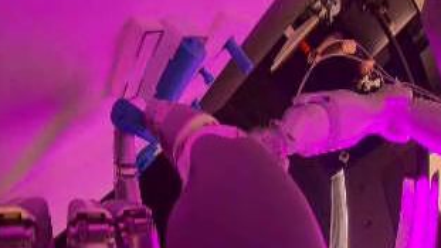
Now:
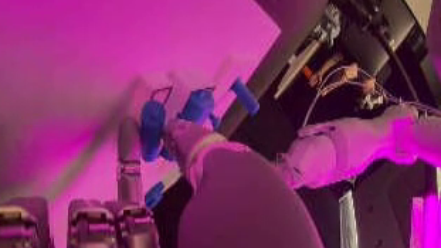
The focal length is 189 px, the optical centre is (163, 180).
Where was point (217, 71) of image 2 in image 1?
[210, 24]
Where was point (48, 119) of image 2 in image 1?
[40, 58]
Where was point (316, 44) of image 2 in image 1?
[316, 20]
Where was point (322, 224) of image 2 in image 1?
[313, 198]
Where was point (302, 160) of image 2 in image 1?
[295, 127]
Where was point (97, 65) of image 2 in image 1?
[89, 5]
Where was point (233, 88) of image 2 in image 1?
[227, 47]
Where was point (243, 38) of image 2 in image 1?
out of view
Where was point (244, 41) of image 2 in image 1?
out of view
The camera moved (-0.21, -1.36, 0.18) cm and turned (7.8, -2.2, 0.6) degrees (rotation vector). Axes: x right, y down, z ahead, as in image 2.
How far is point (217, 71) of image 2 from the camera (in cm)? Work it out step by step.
Same point in image 1: (210, 24)
Lens distortion: too large to triangulate
Depth ≈ 18.3 cm
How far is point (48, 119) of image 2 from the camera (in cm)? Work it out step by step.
Same point in image 1: (40, 58)
Lens distortion: too large to triangulate
Depth ≈ 8.3 cm
